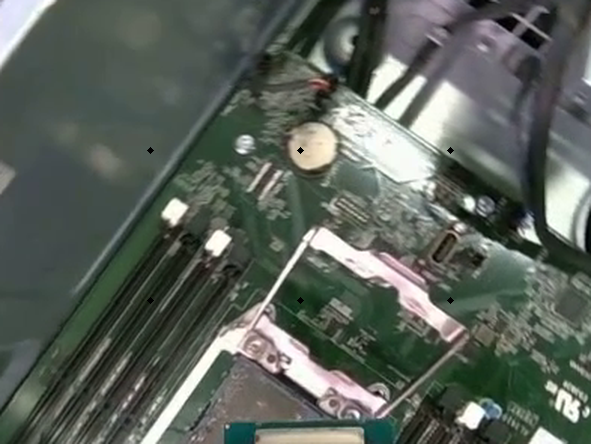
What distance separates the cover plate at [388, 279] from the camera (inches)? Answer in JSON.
{"estimate_in": 9.5}

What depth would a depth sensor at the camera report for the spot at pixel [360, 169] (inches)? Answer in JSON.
{"estimate_in": 9.8}

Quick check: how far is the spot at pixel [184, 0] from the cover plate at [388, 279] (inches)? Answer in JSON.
{"estimate_in": 5.1}

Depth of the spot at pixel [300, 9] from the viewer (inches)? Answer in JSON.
{"estimate_in": 10.5}

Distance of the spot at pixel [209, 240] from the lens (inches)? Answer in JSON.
{"estimate_in": 8.9}

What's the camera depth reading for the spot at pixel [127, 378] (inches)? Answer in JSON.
{"estimate_in": 9.1}

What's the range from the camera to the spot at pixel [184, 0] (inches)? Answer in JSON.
{"estimate_in": 6.6}

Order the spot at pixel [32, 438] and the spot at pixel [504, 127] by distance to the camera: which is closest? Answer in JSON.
{"estimate": "spot at pixel [32, 438]"}

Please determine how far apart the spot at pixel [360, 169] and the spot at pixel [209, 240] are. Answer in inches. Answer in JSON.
{"estimate_in": 2.7}

